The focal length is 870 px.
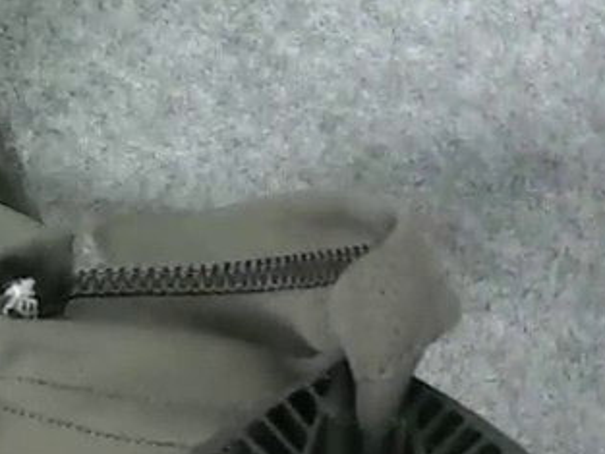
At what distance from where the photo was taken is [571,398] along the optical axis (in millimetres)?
309

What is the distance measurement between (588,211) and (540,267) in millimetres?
29

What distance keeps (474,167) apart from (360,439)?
0.659ft

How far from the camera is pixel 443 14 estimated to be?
317mm

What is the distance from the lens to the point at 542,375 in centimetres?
30.9

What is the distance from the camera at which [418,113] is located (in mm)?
312

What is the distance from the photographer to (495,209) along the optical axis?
0.31m

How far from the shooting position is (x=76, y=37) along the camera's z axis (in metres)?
0.30

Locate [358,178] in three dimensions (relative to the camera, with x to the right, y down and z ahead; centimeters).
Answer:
(2.0, -1.7, 30.8)

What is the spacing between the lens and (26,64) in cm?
30.0

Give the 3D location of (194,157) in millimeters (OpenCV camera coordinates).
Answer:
(-36, -23, 303)

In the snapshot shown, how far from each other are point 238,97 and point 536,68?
110 millimetres

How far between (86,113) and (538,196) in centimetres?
15.9

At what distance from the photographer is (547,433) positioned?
307mm

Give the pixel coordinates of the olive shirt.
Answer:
(182, 342)
